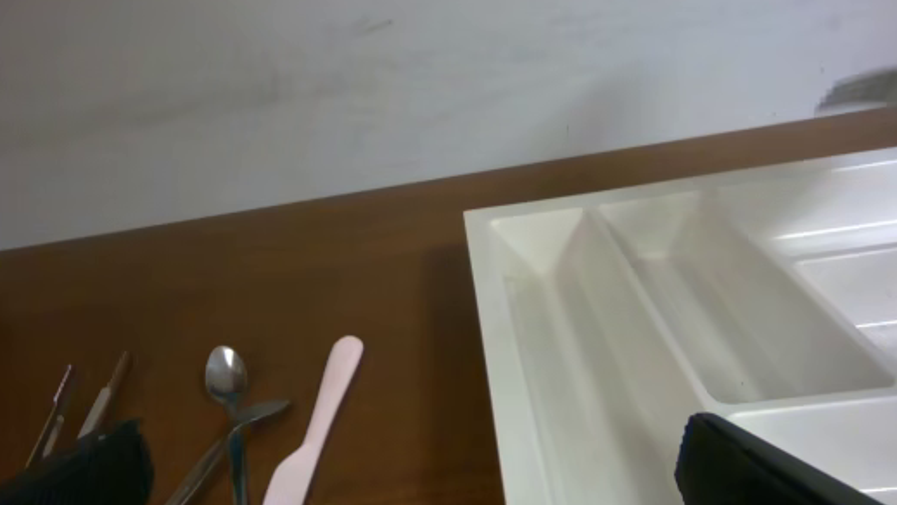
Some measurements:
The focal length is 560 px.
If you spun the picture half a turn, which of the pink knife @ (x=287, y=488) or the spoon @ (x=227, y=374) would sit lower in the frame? the spoon
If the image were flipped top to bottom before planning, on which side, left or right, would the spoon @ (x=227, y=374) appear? left
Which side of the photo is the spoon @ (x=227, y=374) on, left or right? left
